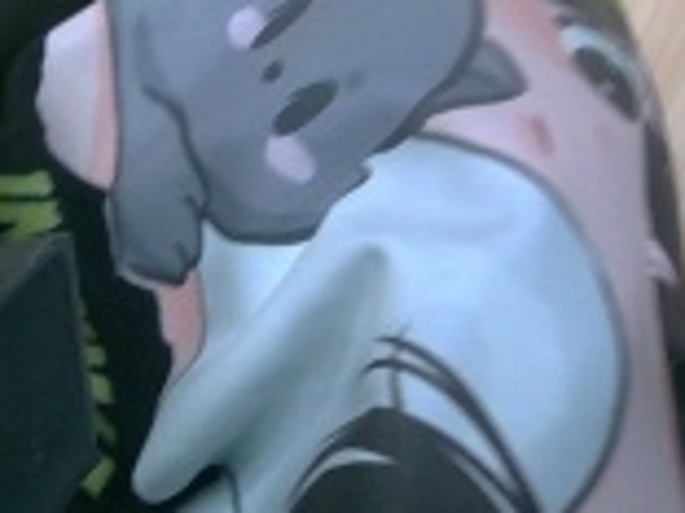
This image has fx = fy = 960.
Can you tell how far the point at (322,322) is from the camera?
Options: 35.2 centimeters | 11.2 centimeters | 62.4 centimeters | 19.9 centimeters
11.2 centimeters
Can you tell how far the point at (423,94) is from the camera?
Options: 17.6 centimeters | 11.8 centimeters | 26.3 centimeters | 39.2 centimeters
11.8 centimeters
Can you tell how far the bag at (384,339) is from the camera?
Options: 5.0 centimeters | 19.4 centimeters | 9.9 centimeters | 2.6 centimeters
9.9 centimeters
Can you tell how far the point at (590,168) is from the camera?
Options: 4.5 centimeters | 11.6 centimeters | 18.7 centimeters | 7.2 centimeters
11.6 centimeters
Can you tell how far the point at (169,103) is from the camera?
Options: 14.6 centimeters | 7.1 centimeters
14.6 centimeters
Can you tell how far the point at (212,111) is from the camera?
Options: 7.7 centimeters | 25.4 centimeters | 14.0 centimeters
14.0 centimeters
